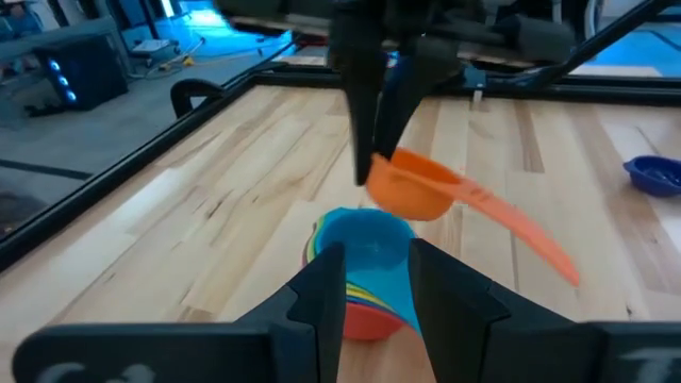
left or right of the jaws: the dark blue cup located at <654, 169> Right.
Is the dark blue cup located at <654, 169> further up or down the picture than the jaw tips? Up.
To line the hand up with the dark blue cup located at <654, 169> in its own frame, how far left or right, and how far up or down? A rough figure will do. 32 cm right, 4 cm down.
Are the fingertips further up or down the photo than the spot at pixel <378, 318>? Up.
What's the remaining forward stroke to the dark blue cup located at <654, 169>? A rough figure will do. 26 cm.
